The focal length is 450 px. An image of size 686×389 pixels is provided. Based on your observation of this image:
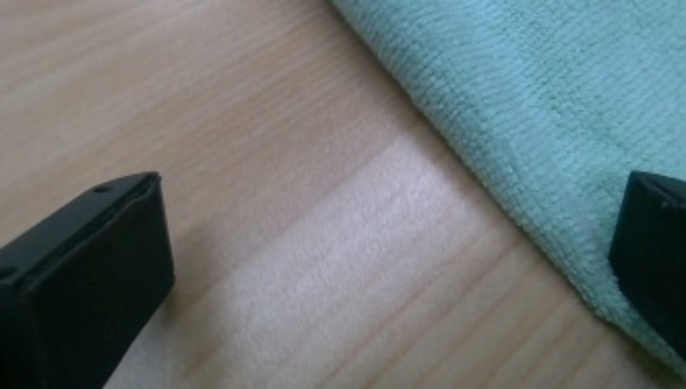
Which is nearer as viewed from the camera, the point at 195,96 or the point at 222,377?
the point at 222,377

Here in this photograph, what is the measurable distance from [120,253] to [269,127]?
0.172ft

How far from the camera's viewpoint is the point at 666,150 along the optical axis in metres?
0.09

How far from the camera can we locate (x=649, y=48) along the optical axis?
0.10 m

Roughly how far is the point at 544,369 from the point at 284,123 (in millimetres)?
81

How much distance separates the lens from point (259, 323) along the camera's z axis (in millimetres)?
95

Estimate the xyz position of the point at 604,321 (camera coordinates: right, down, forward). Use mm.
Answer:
(55, 27, 91)

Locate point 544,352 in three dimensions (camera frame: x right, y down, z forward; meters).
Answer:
(0.041, 0.032, 0.090)

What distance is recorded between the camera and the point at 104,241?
68mm

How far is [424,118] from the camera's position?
0.11m

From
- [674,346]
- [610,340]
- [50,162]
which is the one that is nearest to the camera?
[674,346]

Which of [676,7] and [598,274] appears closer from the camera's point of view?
[598,274]

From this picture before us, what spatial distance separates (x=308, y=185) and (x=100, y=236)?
0.163 feet

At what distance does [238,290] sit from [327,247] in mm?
21

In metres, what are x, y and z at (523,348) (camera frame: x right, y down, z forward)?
(0.037, 0.032, 0.090)

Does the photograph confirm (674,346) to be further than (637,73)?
No

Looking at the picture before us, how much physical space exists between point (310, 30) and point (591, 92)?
0.244ft

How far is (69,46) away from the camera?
0.13 meters

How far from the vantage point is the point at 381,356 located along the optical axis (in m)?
0.09

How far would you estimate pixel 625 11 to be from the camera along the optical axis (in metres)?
0.10

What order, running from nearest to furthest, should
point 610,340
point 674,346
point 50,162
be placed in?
point 674,346 < point 610,340 < point 50,162

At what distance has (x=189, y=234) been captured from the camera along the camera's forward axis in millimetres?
104

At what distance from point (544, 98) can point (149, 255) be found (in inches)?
3.34
